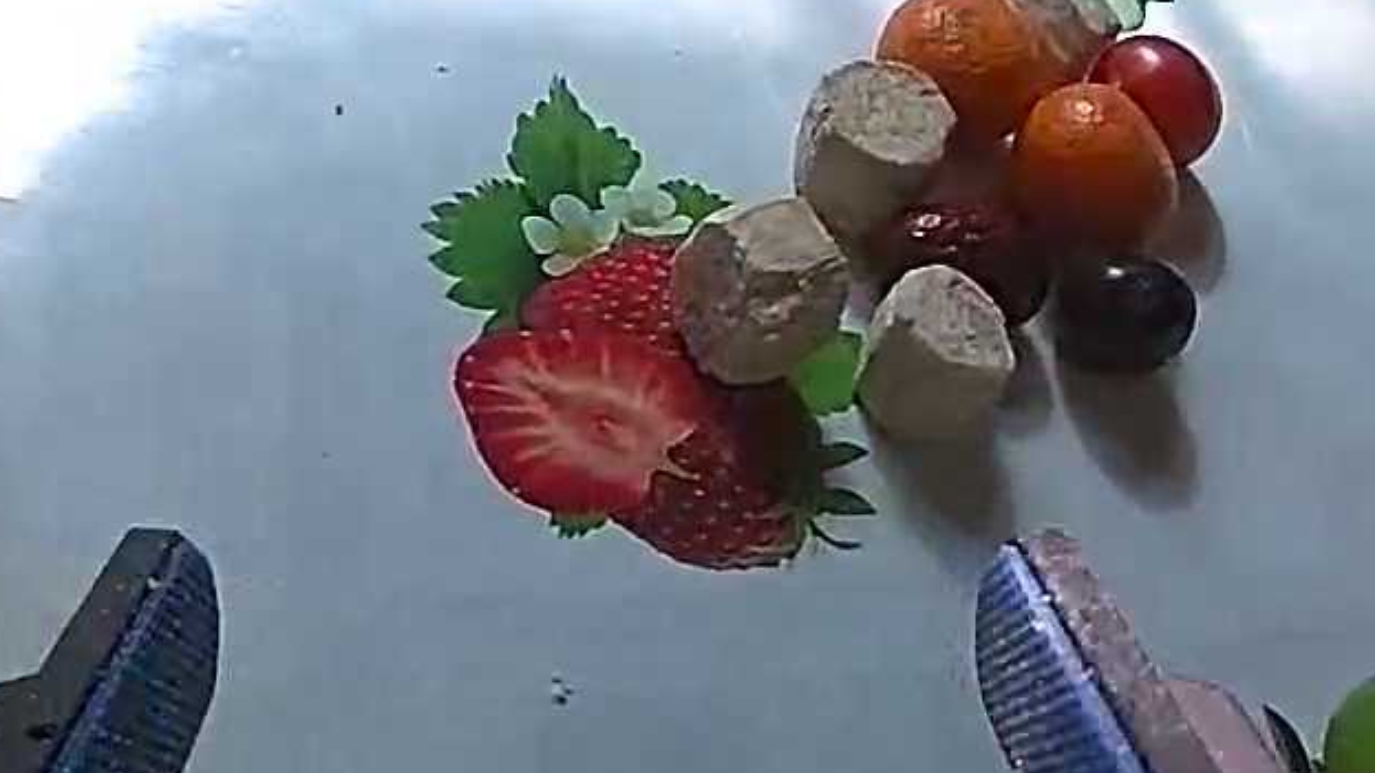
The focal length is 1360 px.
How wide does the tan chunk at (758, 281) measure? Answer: 2.8 cm
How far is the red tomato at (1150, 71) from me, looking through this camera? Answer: 26.6 cm
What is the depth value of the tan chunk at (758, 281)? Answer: 20.8 cm
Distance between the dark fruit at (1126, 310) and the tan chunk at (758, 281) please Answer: 7.4 cm
